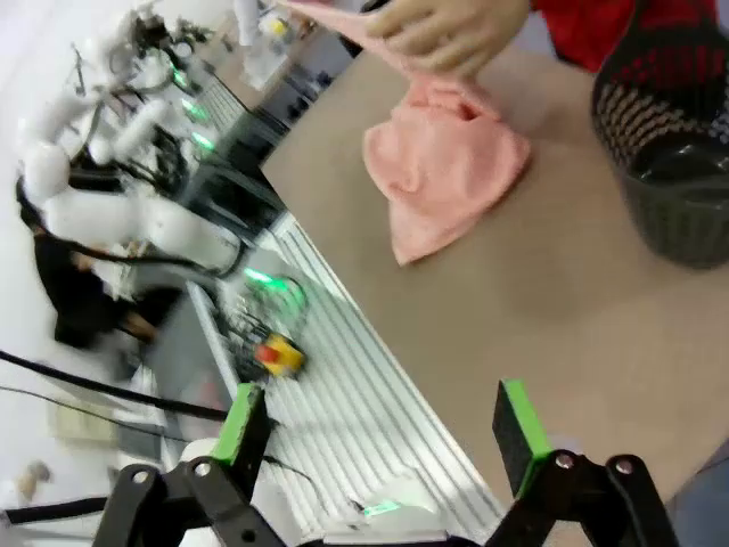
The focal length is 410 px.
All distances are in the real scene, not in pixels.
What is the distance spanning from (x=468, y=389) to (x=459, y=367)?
35mm

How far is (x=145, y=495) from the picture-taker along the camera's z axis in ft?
0.256

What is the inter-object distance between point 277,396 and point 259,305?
26.0 centimetres

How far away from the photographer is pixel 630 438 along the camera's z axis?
401 mm

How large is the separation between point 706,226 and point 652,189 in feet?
0.230

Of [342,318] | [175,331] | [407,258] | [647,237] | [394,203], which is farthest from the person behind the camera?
[175,331]

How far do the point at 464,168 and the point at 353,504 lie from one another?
0.657 meters

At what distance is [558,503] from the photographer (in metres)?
0.079

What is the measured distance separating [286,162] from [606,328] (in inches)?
35.14

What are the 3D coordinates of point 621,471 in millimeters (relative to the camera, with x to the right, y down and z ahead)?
(64, 48, 81)

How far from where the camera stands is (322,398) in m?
0.892

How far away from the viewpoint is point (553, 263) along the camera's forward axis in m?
0.541

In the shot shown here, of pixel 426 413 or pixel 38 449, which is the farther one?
pixel 38 449

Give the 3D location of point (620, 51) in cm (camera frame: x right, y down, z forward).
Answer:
(28.5, -25.6, 34.8)

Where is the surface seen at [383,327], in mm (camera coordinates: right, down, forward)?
(29, 78, 684)

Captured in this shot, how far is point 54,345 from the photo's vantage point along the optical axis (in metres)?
2.165

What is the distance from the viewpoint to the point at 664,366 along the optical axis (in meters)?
0.402

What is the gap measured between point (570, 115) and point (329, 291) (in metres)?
0.657

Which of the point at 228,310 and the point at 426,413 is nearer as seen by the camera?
the point at 426,413

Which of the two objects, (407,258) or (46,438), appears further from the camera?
(46,438)

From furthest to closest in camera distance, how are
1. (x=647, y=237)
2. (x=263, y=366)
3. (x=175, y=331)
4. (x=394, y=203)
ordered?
(x=175, y=331)
(x=263, y=366)
(x=394, y=203)
(x=647, y=237)

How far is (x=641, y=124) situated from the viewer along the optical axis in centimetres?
42.4

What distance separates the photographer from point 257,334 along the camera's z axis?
1070 millimetres
